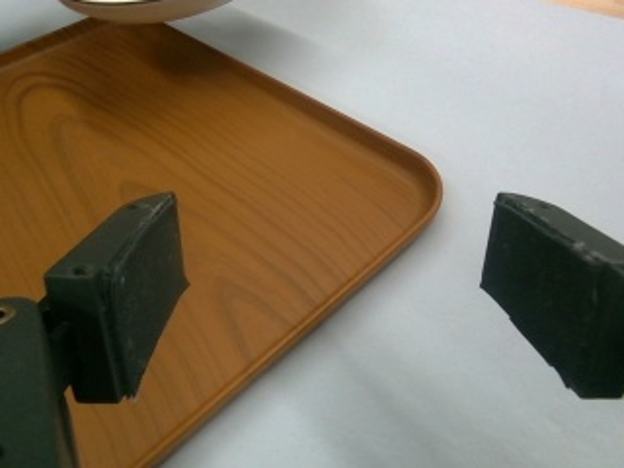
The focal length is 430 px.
(1) Quick one: depth of the spot at pixel 26,277? Tell me briefly.
Solution: The camera is separated from the spot at pixel 26,277 by 8.3 inches.
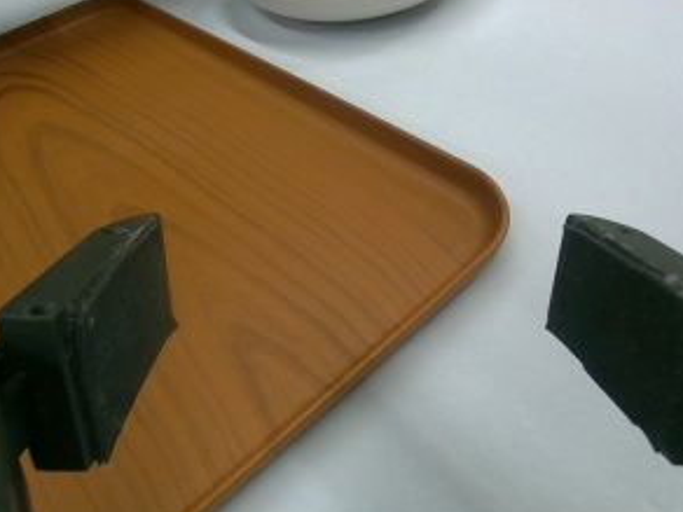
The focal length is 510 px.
(2) Quick one: depth of the spot at pixel 307,342? Tell me briefly.
Solution: The camera is separated from the spot at pixel 307,342 by 7.2 inches.
